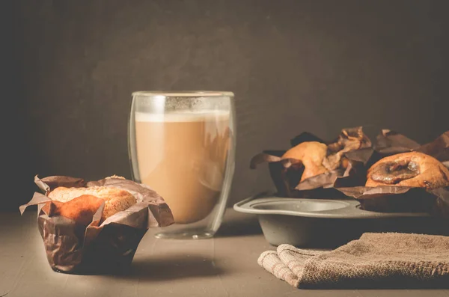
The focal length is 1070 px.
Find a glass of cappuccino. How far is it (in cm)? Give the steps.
Pixel: (185, 155)
Opposite edges: (173, 93), (200, 238)
Span in the image = √((200 - 173)² + (238 - 93)²) = 147 px
Real span ≈ 12.5 cm
Depth = focal length × real span / span in the image = 1070 × 12.5 / 147 = 91.0 cm
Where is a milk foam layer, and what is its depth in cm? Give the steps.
Pixel: (179, 116)
Opposite edges: (135, 118), (228, 114)
Span in the image = √((228 - 135)² + (118 - 114)²) = 93 px
Real span ≈ 7.8 cm
Depth = focal length × real span / span in the image = 1070 × 7.8 / 93 = 89.7 cm
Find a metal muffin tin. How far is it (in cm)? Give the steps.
Pixel: (328, 220)
Opposite edges: (235, 209), (444, 227)
Span in the image = √((444 - 235)² + (227 - 209)²) = 210 px
Real span ≈ 16.5 cm
Depth = focal length × real span / span in the image = 1070 × 16.5 / 210 = 84.1 cm
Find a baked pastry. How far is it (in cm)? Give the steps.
Pixel: (100, 192)
Opposite edges: (51, 191), (135, 202)
Span in the image = √((135 - 51)² + (202 - 191)²) = 85 px
Real span ≈ 6.2 cm
Depth = focal length × real span / span in the image = 1070 × 6.2 / 85 = 78.0 cm
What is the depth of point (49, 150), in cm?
106.4
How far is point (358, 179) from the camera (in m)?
0.894
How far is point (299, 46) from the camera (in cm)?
107.3
